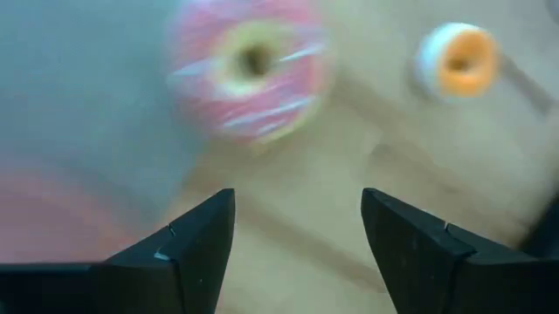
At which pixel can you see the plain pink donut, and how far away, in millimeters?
(249, 71), 167 millimeters

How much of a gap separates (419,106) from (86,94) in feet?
0.676

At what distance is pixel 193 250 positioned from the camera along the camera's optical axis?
63 mm

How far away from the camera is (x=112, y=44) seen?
0.154m

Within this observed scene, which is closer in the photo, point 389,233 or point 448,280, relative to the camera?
point 448,280

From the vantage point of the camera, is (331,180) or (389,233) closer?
(389,233)

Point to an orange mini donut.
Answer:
(458,57)

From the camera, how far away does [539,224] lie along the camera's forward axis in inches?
8.92

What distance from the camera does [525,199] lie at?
0.220m

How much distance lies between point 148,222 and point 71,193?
0.046 metres

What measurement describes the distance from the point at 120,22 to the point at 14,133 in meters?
0.084

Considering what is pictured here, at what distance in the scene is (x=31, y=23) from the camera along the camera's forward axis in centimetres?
14.7

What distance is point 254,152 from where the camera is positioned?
6.97 inches

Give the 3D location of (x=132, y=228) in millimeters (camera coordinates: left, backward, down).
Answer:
(87, -171, 45)

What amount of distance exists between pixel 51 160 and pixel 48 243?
50mm

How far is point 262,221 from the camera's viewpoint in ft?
0.603

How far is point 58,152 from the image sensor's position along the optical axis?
0.158 meters

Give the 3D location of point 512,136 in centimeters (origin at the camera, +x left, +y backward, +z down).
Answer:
(-17.4, -20.7, -1.4)

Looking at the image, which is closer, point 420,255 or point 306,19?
point 420,255
